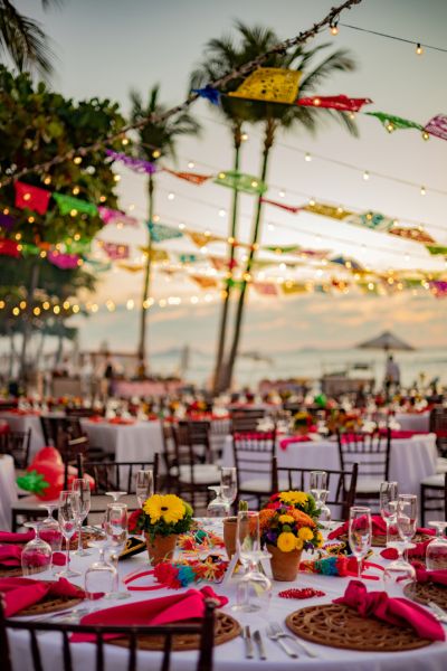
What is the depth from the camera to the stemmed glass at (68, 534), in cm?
279.3
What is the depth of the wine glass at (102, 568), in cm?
243.8
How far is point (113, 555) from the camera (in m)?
2.47
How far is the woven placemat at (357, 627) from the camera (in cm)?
216.4
